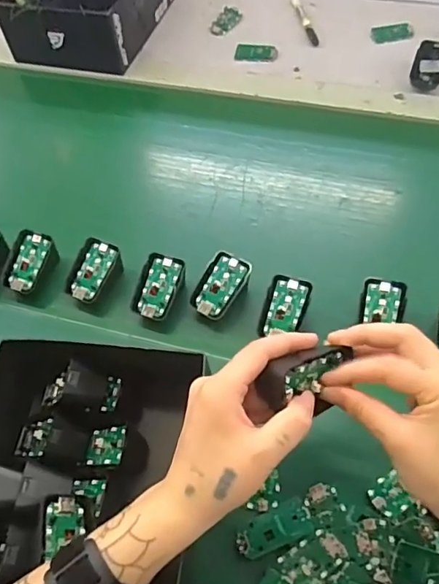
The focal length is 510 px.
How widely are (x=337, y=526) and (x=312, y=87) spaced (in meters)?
0.589

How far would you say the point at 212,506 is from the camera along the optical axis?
30.9 centimetres

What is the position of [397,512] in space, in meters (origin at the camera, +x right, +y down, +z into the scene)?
(0.146, 0.181, 0.409)

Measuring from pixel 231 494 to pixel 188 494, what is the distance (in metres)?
0.026

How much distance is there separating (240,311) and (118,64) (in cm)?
44.7

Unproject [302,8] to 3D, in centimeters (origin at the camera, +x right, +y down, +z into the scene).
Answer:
(13.5, -46.1, 84.9)

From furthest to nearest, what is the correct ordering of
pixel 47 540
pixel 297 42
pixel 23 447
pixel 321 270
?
pixel 297 42 → pixel 321 270 → pixel 23 447 → pixel 47 540

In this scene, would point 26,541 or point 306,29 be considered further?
point 306,29

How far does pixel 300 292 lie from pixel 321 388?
0.181m

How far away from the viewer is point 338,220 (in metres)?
0.603

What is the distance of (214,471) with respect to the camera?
0.311m

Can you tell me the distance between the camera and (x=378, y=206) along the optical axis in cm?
60.9

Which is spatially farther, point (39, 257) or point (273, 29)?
point (273, 29)

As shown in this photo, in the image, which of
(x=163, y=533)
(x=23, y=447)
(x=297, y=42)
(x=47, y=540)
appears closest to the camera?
(x=163, y=533)

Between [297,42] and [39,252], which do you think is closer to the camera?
[39,252]

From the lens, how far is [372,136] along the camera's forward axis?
67.1 cm

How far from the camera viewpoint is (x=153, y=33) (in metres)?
0.842

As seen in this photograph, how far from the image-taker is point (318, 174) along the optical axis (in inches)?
25.59

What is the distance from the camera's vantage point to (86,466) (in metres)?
0.427

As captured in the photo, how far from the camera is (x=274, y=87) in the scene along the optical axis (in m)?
0.750

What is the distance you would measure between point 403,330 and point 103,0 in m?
0.662

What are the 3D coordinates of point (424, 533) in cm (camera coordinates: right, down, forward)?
(16.2, 19.1, 39.4)

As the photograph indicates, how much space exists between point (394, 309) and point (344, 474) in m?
0.168
